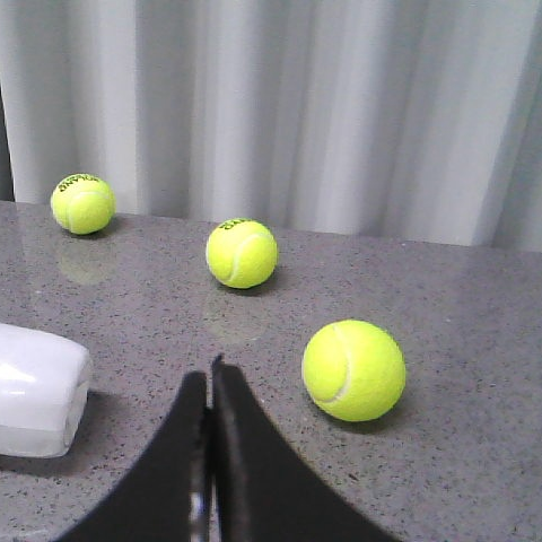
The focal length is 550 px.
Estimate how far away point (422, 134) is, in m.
0.63
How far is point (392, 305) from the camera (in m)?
0.52
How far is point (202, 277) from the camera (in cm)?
55.3
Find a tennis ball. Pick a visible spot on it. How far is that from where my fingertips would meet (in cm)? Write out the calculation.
Where the fingertips would meet: pixel (217, 410), depth ≈ 11.7 cm
Tennis ball: pixel (353, 366), depth ≈ 35.0 cm
Forward = object depth - fingertip depth = 35.0 - 11.7 = 23.3 cm
Right of the fingertips ≈ 9.2 cm
Down from the fingertips ≈ 3.6 cm
Straight-line distance = √(forward² + right² + down²) = √(23.3² + 9.2² + 3.6²) = 25.3 cm
